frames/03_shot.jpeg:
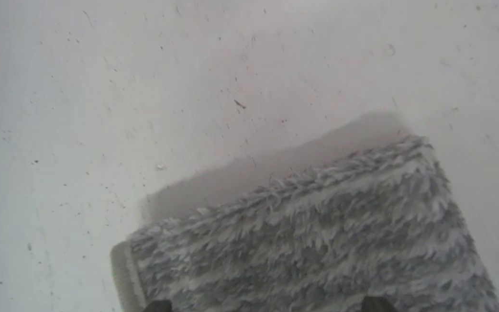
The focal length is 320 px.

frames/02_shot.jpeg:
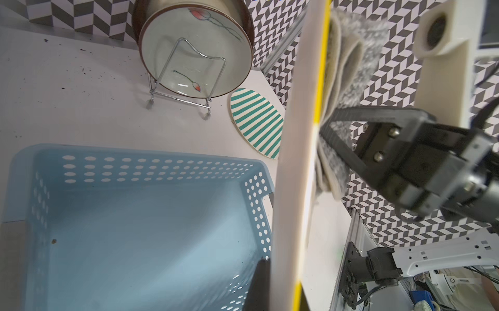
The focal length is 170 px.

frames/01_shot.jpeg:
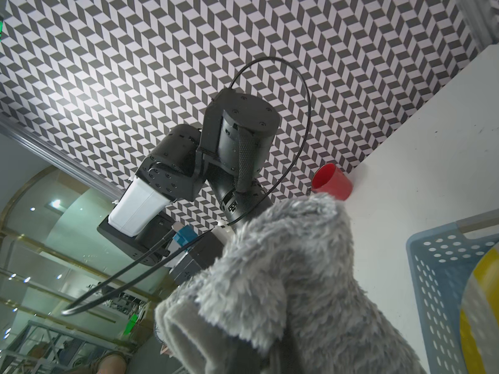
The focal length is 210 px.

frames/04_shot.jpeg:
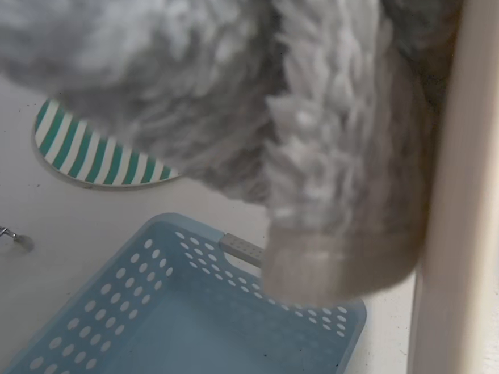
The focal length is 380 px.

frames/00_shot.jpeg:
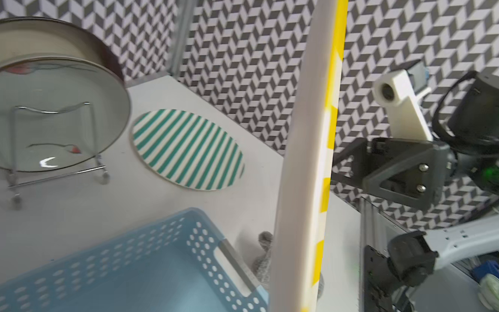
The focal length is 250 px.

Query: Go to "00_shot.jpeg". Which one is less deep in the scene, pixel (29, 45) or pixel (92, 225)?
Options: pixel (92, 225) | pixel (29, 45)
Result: pixel (29, 45)
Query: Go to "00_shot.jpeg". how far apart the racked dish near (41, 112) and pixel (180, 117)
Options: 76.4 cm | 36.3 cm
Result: 36.3 cm
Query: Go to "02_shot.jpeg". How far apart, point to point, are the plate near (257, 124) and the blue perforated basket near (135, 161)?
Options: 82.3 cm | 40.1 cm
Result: 40.1 cm
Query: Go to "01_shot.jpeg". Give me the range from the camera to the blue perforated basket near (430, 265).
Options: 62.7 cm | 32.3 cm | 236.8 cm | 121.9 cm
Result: 32.3 cm
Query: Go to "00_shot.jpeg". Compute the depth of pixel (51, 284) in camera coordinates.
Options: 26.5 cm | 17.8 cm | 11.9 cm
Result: 26.5 cm
